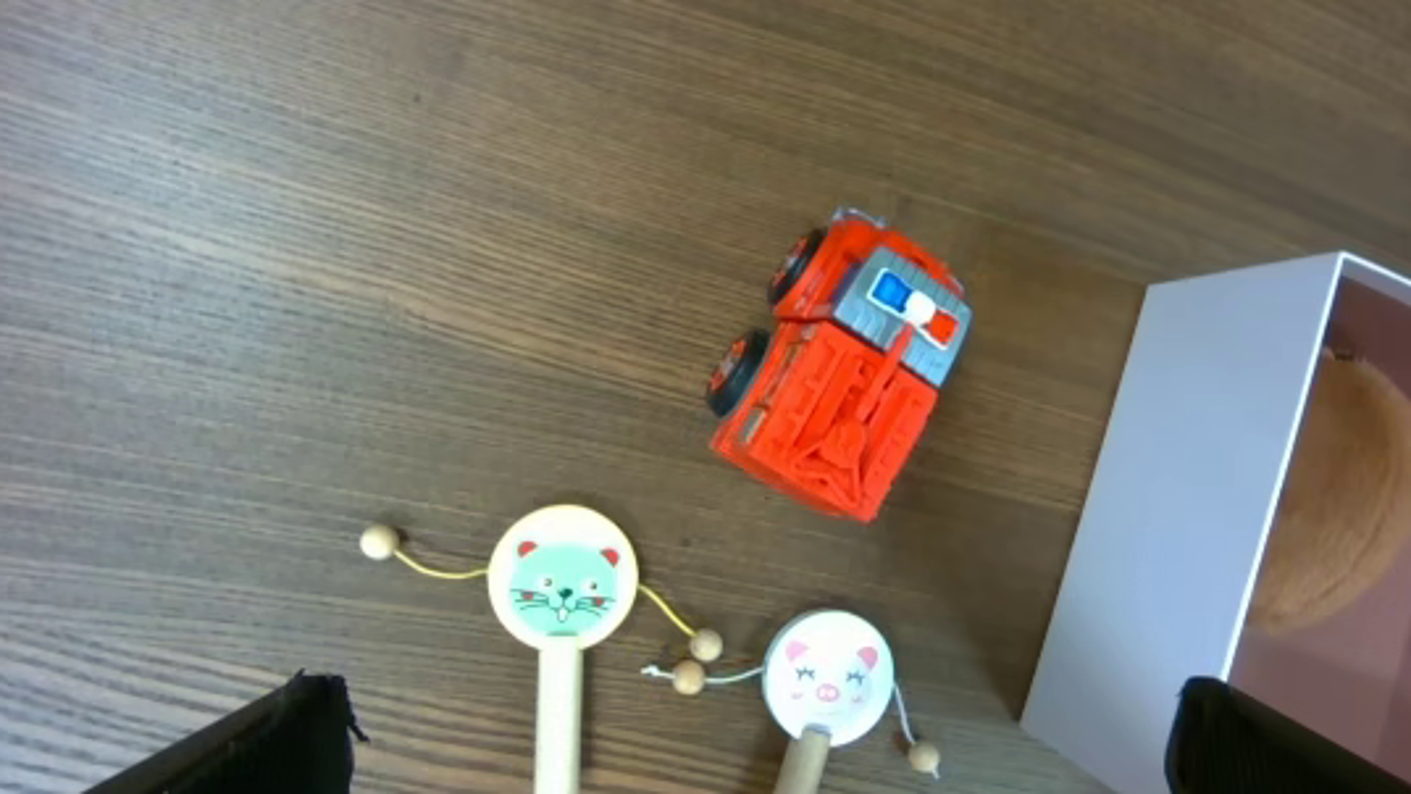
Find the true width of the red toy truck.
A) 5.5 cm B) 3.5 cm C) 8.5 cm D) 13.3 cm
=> A
